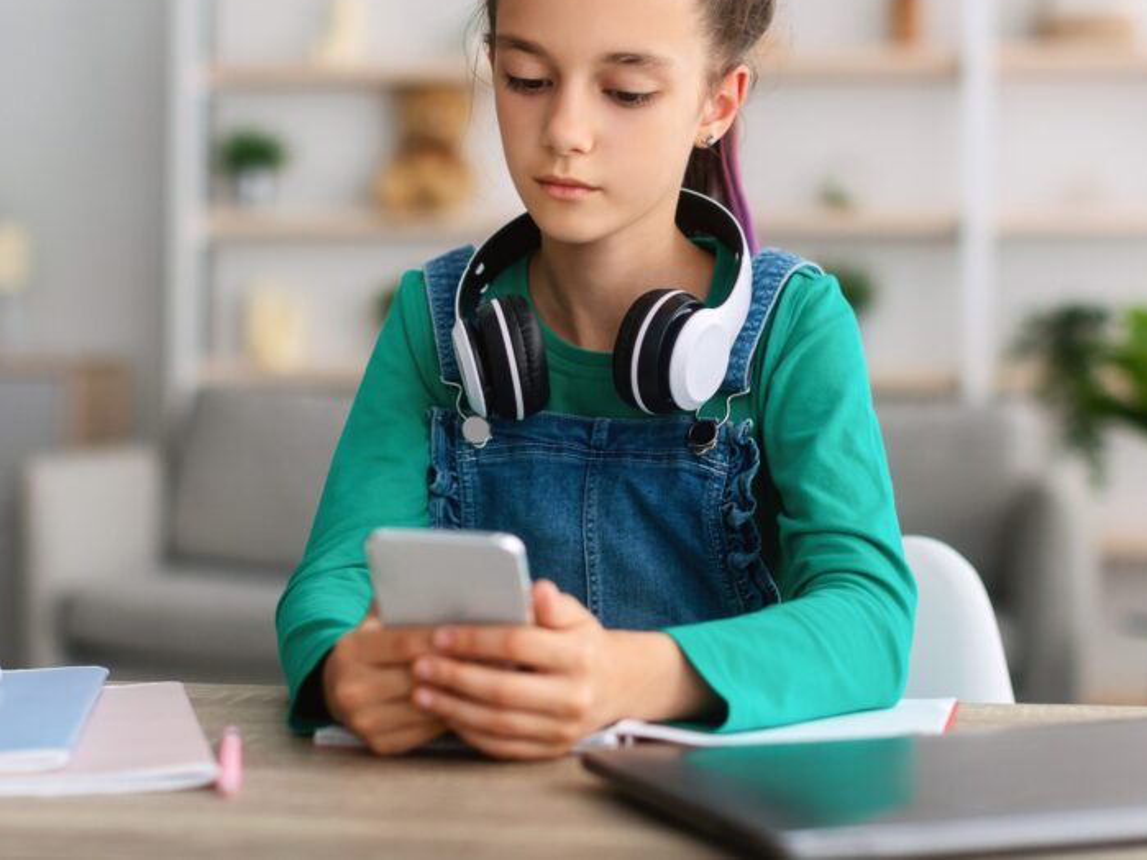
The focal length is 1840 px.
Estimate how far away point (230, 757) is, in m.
0.771
